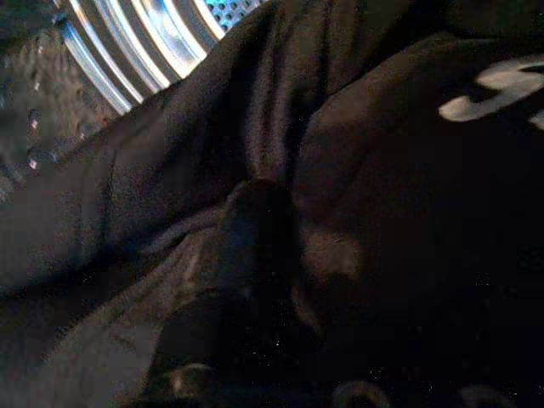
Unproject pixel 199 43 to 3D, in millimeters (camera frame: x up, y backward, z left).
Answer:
(191, -421, 88)

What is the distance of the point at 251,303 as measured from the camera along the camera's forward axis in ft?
0.228

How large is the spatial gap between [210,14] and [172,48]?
6.2cm

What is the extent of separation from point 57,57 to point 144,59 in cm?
9.3

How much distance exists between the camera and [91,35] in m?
0.388

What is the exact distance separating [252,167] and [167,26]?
0.385 meters

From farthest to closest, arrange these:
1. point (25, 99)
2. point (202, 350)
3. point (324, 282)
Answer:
point (25, 99)
point (324, 282)
point (202, 350)

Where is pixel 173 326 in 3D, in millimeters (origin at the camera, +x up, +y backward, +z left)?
(-25, -67, 19)

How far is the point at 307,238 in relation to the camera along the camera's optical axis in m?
0.093

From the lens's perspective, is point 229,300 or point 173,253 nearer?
point 229,300

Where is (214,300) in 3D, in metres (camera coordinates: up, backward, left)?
(-0.020, -0.067, 0.011)

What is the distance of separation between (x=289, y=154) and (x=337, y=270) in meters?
0.037

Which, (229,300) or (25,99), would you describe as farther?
(25,99)

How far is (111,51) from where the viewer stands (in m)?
0.404

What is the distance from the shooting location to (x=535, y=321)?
0.071 metres

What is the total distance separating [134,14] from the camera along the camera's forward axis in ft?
1.305

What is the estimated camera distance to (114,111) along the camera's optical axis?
0.412 m

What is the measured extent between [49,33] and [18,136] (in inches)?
4.56

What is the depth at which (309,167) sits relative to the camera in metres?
0.101

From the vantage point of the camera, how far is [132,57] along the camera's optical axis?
0.414 m

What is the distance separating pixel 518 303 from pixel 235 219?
0.066 metres

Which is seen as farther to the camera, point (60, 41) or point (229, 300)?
point (60, 41)

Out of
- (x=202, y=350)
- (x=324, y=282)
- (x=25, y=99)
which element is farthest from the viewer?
(x=25, y=99)
